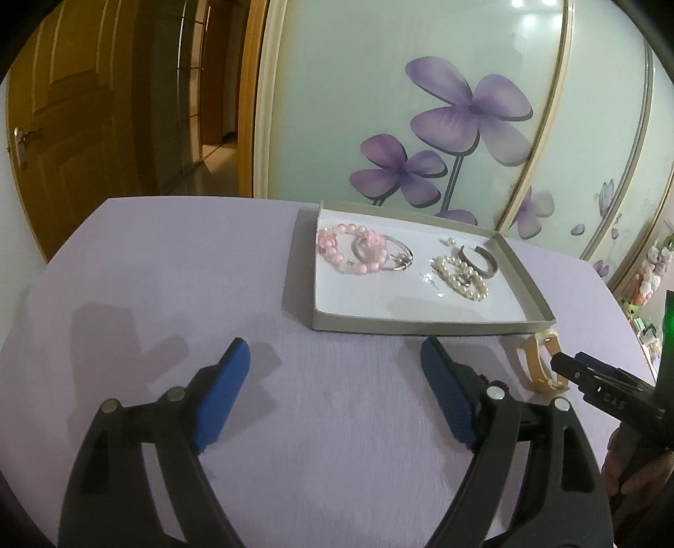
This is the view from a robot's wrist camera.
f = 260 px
[INFO] estimated depth of the spot at pixel column 386, row 359 (cm): 20.8
[INFO] camera distance the spot at pixel column 154, row 175 minus the spot at pixel column 440, row 376 (cm): 133.3
[INFO] camera proximity the spot at pixel column 190, row 179 vs the spot at pixel column 533, row 128: spot at pixel column 533, row 128
[INFO] farther of the spot at pixel column 402, row 160 and the spot at pixel column 412, row 432: spot at pixel column 402, row 160
